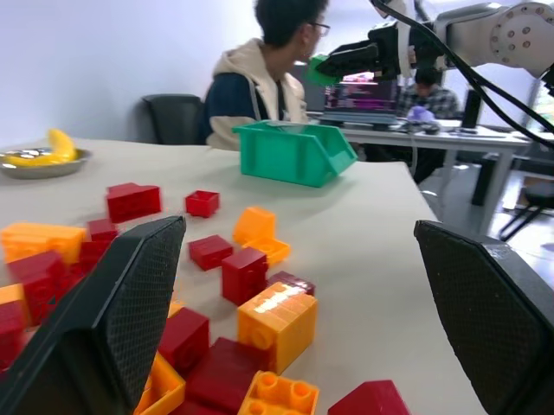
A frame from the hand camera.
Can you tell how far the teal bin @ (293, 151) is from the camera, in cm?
57.0 centimetres
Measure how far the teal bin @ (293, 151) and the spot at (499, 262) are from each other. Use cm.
51.2 centimetres
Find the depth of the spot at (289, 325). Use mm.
198 millimetres
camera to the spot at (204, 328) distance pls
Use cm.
19.6 centimetres
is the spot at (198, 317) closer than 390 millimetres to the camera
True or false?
True
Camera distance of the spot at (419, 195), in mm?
560 millimetres
